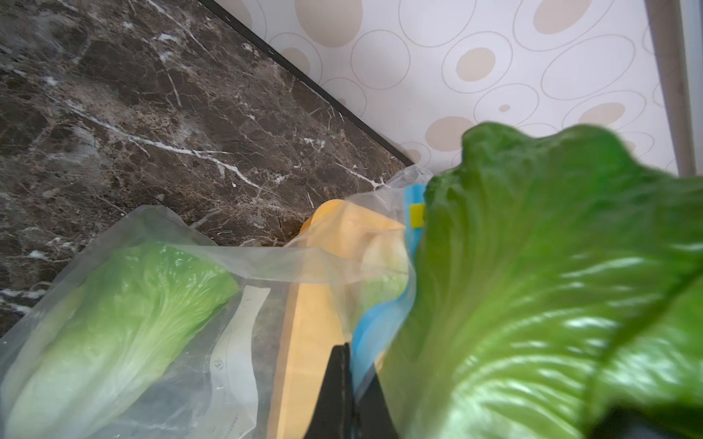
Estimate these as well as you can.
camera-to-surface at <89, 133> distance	26 centimetres
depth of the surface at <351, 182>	47 centimetres
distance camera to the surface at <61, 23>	26 centimetres
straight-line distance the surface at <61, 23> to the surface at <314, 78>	33 centimetres
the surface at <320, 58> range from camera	45 centimetres
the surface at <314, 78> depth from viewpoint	48 centimetres
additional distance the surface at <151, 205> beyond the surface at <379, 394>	21 centimetres
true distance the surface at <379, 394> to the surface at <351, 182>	42 centimetres
